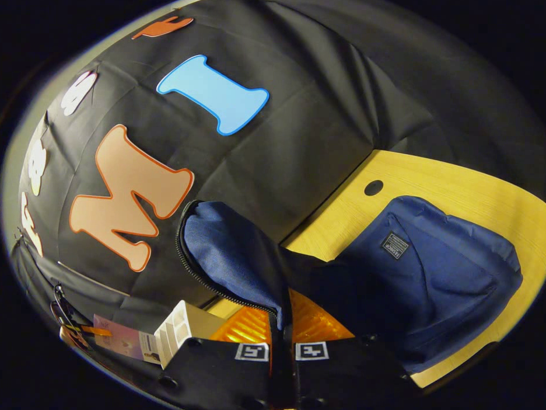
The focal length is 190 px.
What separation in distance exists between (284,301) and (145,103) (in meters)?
0.548

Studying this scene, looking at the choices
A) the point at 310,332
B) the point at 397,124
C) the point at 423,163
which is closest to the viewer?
the point at 310,332

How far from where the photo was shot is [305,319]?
9.0 cm

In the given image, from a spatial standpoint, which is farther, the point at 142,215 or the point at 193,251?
the point at 142,215

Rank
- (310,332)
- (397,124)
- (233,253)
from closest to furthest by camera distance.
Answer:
(310,332) < (233,253) < (397,124)

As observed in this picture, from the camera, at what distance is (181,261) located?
468 millimetres

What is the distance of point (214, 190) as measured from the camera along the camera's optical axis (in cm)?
43.2

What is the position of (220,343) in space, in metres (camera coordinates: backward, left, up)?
(-0.061, 0.025, -0.071)

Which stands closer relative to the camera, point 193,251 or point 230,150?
point 193,251

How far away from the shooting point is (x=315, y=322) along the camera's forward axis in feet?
0.283

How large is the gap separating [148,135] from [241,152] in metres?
0.247

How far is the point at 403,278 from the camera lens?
204 mm

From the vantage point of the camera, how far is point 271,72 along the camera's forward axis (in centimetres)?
37.0

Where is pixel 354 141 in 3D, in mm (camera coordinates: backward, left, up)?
(-482, -236, 215)

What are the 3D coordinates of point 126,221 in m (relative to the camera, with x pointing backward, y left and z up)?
(-0.370, 0.379, -0.044)

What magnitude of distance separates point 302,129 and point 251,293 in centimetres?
44.3

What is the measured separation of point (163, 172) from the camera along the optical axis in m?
0.385

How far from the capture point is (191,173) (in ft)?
1.332

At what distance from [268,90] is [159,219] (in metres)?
0.454

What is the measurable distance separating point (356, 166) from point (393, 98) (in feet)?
0.971

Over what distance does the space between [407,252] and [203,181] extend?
446 millimetres

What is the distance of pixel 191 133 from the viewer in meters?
0.383
